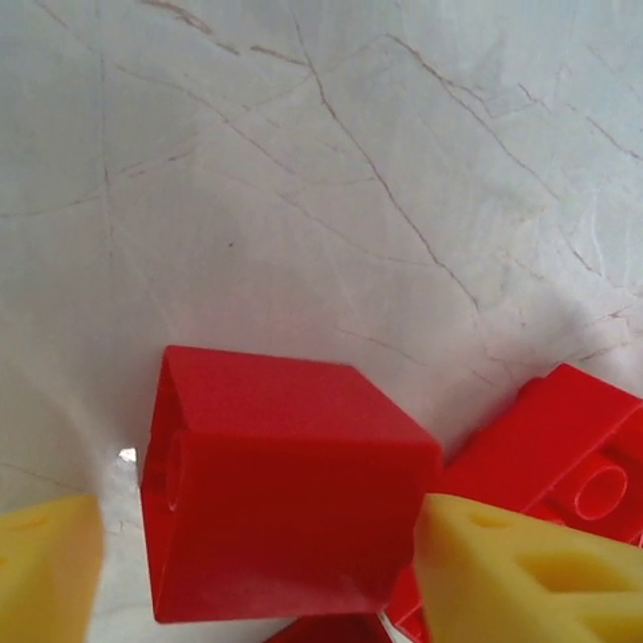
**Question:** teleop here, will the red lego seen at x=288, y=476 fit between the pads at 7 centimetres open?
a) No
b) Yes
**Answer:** b) Yes

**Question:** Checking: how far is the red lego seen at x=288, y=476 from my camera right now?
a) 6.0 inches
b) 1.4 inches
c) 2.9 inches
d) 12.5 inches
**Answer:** c) 2.9 inches

